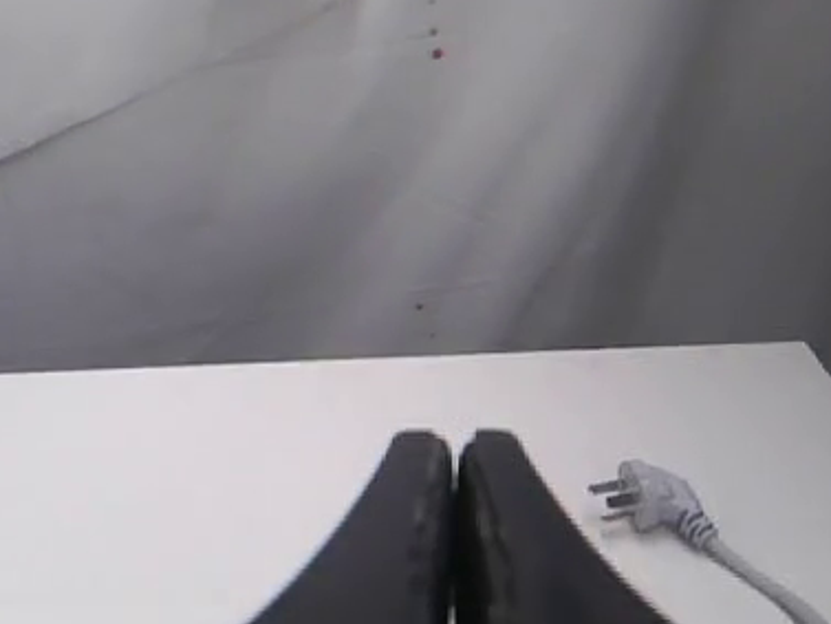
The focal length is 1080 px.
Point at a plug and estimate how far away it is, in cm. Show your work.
Location: (649, 495)
Opposite edges: (605, 483), (712, 523)
Span in the image = sqrt((712 - 605)^2 + (523 - 483)^2) = 114 px
Real span: about 5.7 cm
Distance = focal length * real span / span in the image = 1080 * 5.7 / 114 = 54.0 cm
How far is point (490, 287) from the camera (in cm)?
102.6
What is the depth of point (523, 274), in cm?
101.9
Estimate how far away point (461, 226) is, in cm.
100.1
